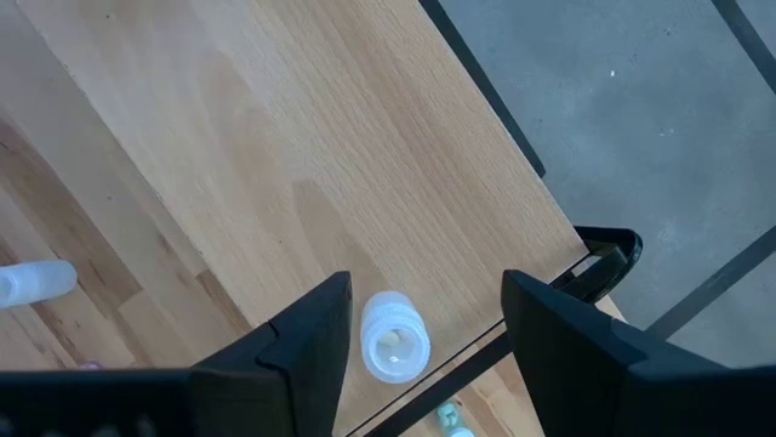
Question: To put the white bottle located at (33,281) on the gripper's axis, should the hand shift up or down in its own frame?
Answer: Down

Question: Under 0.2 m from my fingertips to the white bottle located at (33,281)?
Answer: No

